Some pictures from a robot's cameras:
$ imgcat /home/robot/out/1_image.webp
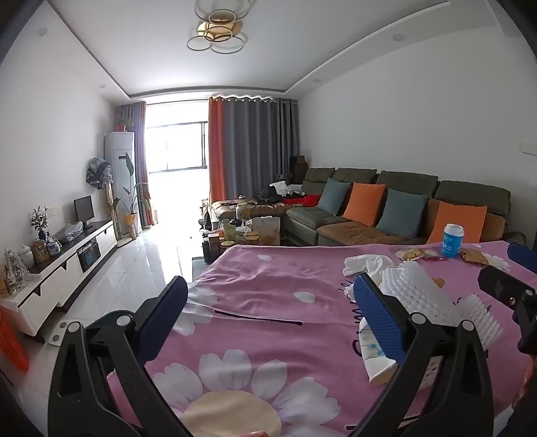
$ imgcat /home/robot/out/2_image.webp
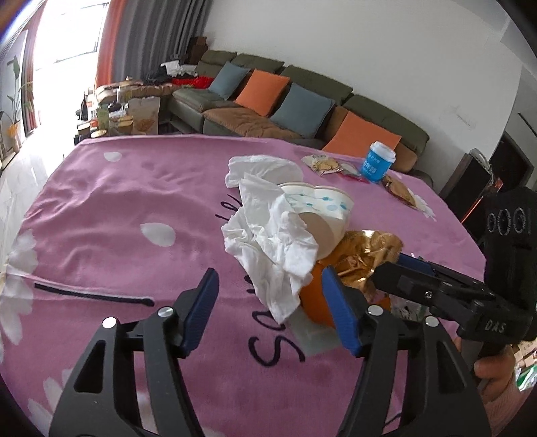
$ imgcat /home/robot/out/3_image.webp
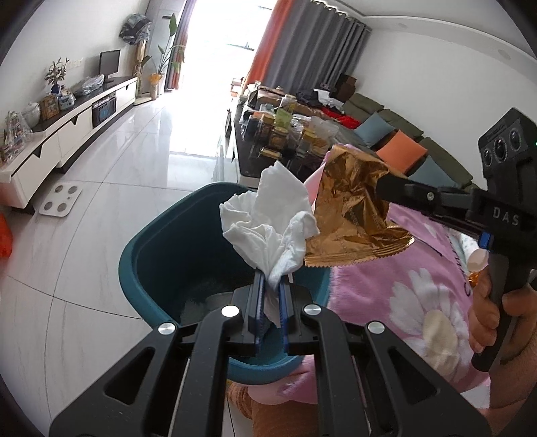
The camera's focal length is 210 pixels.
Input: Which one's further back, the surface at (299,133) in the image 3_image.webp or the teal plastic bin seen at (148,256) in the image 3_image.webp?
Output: surface at (299,133) in the image 3_image.webp
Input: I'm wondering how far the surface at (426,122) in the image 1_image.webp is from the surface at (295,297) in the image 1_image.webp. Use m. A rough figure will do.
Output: 2.1
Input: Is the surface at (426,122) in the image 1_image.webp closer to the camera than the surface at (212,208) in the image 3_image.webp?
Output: no
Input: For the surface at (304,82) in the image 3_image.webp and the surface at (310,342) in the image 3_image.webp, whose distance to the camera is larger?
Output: surface at (304,82) in the image 3_image.webp
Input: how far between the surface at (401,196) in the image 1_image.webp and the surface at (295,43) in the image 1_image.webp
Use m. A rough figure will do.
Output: 2.0
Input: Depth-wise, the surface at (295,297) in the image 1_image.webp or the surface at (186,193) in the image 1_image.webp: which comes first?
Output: surface at (295,297) in the image 1_image.webp
